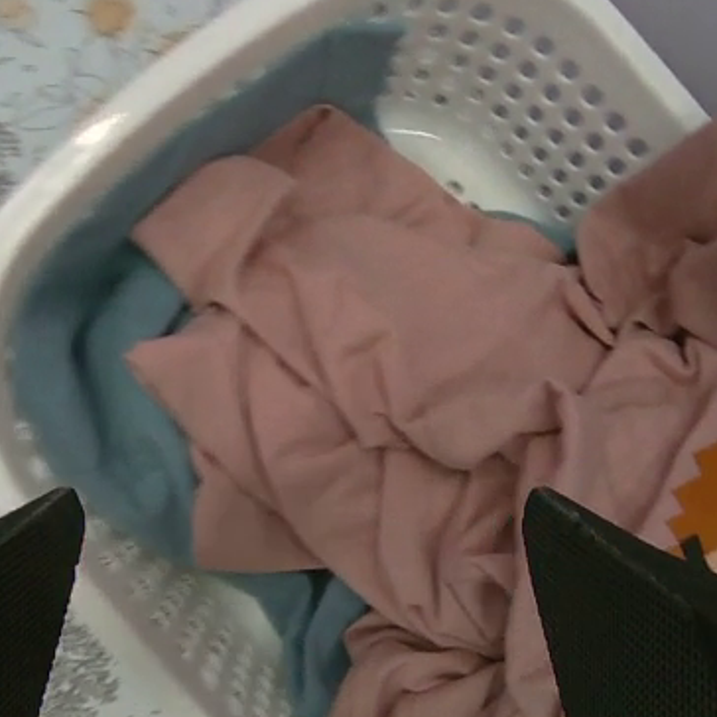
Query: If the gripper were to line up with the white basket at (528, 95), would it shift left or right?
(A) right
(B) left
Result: A
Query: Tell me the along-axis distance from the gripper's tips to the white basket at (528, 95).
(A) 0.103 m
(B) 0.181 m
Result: B
